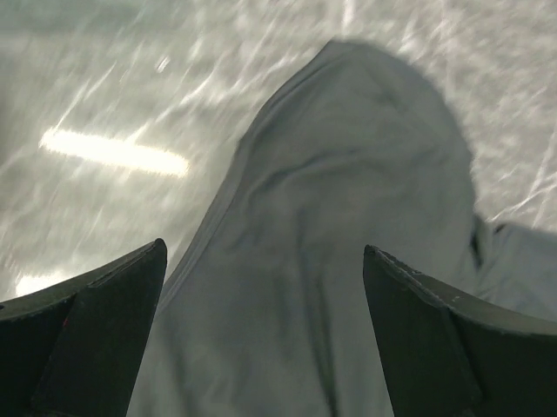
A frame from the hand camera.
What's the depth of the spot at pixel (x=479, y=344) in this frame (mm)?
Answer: 63
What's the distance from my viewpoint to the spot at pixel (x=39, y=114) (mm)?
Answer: 237
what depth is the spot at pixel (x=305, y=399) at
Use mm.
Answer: 296
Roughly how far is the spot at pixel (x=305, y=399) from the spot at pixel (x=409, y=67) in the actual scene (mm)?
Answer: 311
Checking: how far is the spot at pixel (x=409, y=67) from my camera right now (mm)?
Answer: 307
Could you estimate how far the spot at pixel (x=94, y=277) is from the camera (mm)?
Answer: 101
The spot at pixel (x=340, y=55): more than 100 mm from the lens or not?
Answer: Yes.
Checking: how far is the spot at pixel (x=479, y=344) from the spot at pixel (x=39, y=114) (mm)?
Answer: 285
